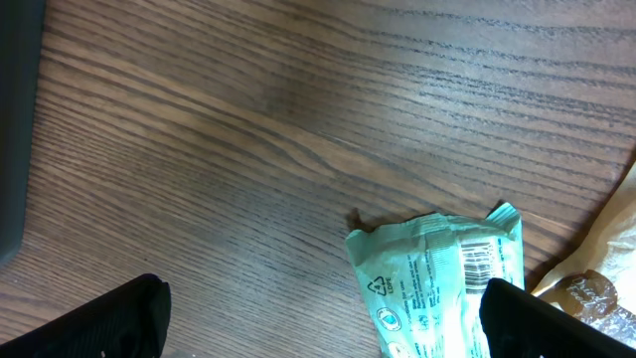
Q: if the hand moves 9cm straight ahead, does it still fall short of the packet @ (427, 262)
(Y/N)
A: N.
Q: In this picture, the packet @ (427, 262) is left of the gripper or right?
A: Going by the photo, right.
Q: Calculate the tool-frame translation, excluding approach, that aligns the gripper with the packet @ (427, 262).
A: It's 5.2cm to the right and 2.9cm down.
